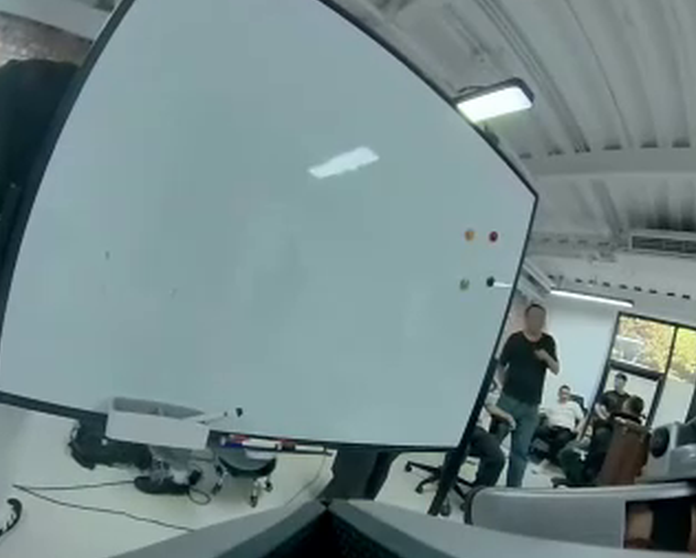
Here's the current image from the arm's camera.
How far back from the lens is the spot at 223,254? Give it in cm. 55
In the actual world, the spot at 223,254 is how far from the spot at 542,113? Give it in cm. 273
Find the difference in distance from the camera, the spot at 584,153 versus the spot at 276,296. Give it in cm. 184
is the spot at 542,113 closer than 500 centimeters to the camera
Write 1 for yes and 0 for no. 1
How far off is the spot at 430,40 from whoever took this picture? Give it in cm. 202
